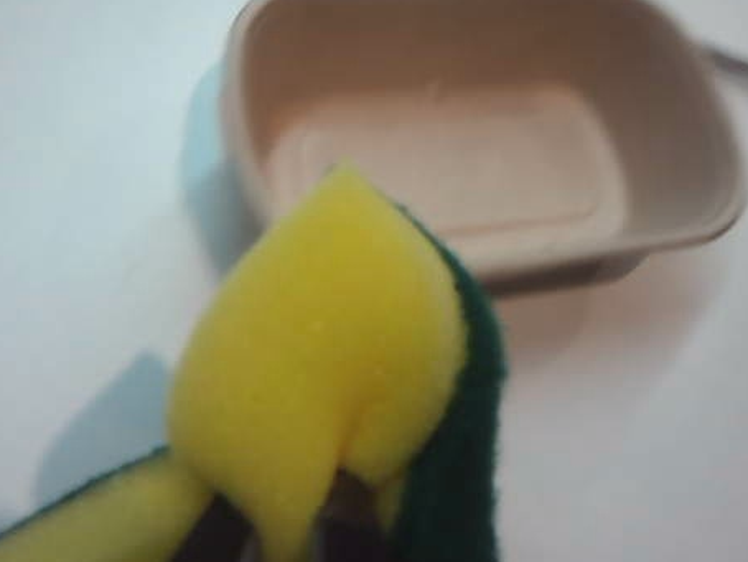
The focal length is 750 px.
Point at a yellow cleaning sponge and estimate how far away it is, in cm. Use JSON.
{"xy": [323, 358], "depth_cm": 9.7}
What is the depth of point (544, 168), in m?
0.31
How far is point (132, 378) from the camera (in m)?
0.23
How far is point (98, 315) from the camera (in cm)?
23.1
